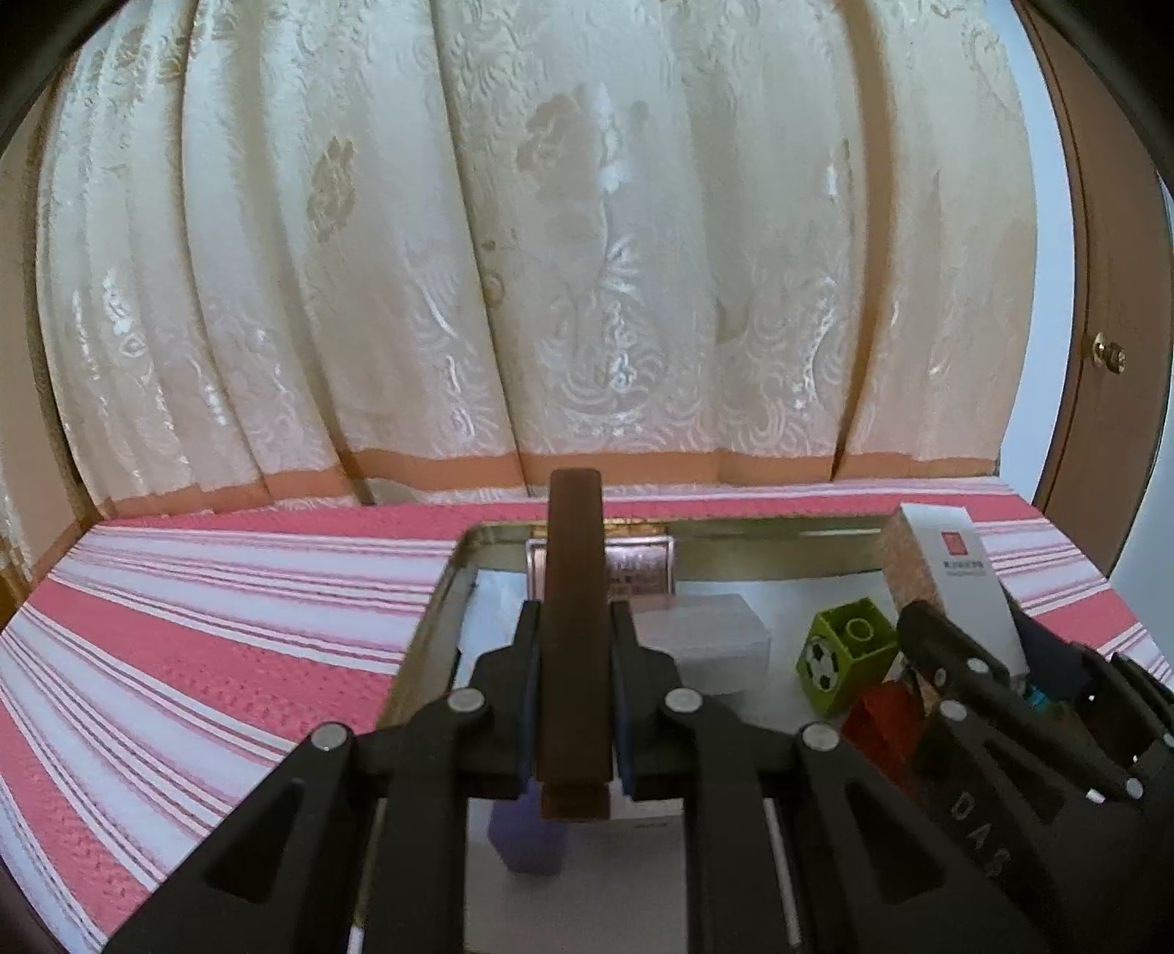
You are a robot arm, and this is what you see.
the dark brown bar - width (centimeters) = 1.6
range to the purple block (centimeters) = 10.1
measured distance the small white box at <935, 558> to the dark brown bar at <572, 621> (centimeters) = 12.7
